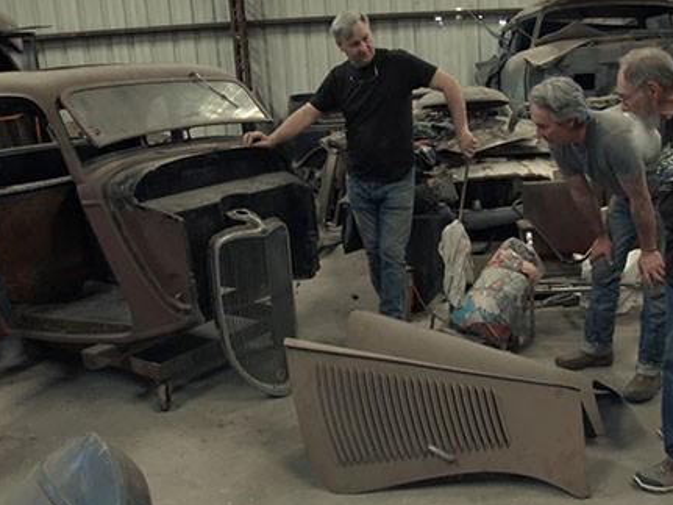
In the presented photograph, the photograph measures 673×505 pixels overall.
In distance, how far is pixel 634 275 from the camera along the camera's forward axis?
15.9ft

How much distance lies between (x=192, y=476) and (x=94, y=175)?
1592mm

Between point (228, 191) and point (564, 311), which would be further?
point (564, 311)

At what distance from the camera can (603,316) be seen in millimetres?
3832

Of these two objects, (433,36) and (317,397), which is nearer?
(317,397)

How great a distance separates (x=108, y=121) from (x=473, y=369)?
241 cm

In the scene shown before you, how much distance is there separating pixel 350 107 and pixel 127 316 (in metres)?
1.69

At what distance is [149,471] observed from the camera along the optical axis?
128 inches

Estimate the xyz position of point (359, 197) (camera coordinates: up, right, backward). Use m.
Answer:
(0.31, 0.14, -4.22)

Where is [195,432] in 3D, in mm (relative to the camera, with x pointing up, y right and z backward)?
(-866, -676, -3588)

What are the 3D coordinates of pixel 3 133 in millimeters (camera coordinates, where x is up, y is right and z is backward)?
(930, -2599, -5835)

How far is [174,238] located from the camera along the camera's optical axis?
3.54 meters

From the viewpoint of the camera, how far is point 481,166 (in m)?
5.85

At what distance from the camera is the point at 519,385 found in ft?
8.77

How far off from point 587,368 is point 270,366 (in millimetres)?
1712

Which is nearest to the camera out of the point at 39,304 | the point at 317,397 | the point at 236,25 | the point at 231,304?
the point at 317,397

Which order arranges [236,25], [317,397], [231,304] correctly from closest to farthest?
[317,397] → [231,304] → [236,25]

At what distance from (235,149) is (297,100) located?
266 inches

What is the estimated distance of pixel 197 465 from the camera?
129 inches

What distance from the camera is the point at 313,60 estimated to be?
1165cm

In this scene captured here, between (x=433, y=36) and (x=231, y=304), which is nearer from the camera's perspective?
(x=231, y=304)

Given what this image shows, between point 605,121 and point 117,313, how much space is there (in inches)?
109

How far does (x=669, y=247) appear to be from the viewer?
260 centimetres
